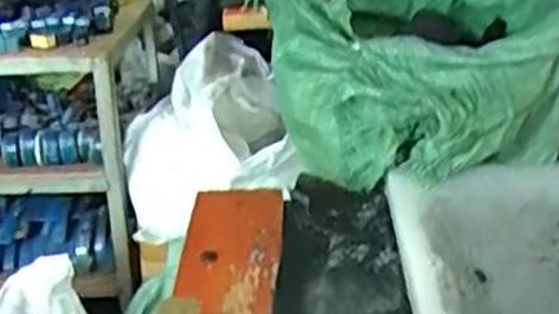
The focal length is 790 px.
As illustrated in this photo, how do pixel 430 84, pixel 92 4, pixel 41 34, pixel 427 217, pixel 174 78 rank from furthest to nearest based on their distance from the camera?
pixel 174 78
pixel 92 4
pixel 41 34
pixel 430 84
pixel 427 217

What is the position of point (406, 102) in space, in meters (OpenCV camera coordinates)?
(0.161, -0.069, 1.004)

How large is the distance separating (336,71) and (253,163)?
0.622m

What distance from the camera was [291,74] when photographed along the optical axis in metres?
1.174

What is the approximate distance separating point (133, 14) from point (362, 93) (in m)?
1.197

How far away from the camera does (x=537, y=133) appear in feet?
3.372

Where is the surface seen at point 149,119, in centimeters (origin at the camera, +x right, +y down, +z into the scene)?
(-32.0, -9.2, 194.8)

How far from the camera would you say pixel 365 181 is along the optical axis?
1.038m

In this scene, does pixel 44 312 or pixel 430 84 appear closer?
pixel 430 84

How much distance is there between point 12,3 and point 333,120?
2.603 ft

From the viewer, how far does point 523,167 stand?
3.290 feet

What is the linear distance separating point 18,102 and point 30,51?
1.278 feet

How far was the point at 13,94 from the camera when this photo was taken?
6.119ft

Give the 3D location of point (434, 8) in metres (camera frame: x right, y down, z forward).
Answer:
(0.231, -0.221, 1.173)

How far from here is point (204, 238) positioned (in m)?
0.893

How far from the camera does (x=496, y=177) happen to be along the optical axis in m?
0.981

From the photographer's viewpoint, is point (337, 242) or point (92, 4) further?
point (92, 4)

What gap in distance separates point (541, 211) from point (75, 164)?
1160 mm

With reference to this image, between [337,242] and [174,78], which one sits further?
[174,78]

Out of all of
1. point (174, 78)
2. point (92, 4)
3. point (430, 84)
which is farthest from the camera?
point (174, 78)

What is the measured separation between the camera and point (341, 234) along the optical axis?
92.3 centimetres

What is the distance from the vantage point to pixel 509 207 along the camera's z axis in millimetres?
914

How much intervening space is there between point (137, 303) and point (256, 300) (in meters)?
1.083
